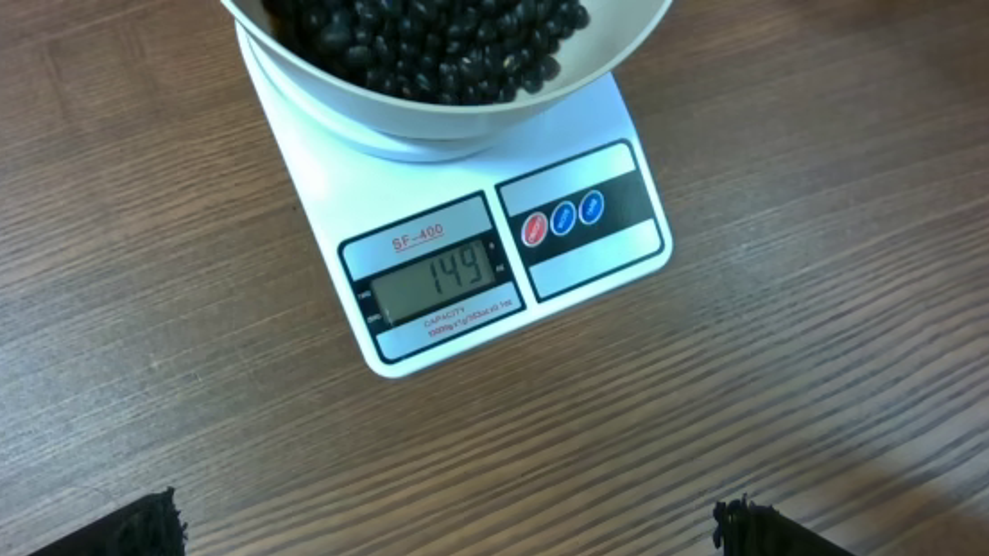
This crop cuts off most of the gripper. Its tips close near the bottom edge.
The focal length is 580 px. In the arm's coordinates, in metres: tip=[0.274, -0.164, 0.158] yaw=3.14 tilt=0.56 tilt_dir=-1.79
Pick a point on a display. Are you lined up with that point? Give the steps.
Display: pixel (434, 284)
Going straight down, the gripper lands at: (413, 433)
Gap right in the picture ≈ 0.008 m
Gap up in the picture ≈ 0.065 m
Picture right, in the arm's axes = (cos(yaw), sin(yaw)) = (cos(3.14), sin(3.14)) = (-1.000, 0.002)
Picture up, in the arm's axes = (-sin(yaw), cos(yaw)) = (-0.002, -1.000)
Move = gap right × picture right + gap up × picture up = 0.008 × (-1.000, 0.002) + 0.065 × (-0.002, -1.000) = (-0.008, -0.065) m
Target = tip + move = (0.274, -0.164) + (-0.008, -0.065) = (0.266, -0.229) m
Distance to move = √((-0.008)² + (-0.065)²) = 0.065 m
Lined up (within 0.02 m)? 0.065 ≥ 0.02, so no
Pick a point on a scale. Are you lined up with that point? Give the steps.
Scale: pixel (617, 243)
Going straight down, the gripper lands at: (413, 433)
Gap right in the picture ≈ 0.091 m
Gap up in the picture ≈ 0.087 m
Picture right, in the arm's axes = (cos(yaw), sin(yaw)) = (cos(3.14), sin(3.14)) = (-1.000, 0.002)
Picture up, in the arm's axes = (-sin(yaw), cos(yaw)) = (-0.002, -1.000)
Move = gap right × picture right + gap up × picture up = 0.091 × (-1.000, 0.002) + 0.087 × (-0.002, -1.000) = (-0.091, -0.087) m
Target = tip + move = (0.274, -0.164) + (-0.091, -0.087) = (0.183, -0.251) m
Distance to move = √((-0.091)² + (-0.087)²) = 0.126 m
Lined up (within 0.02 m)? 0.126 ≥ 0.02, so no
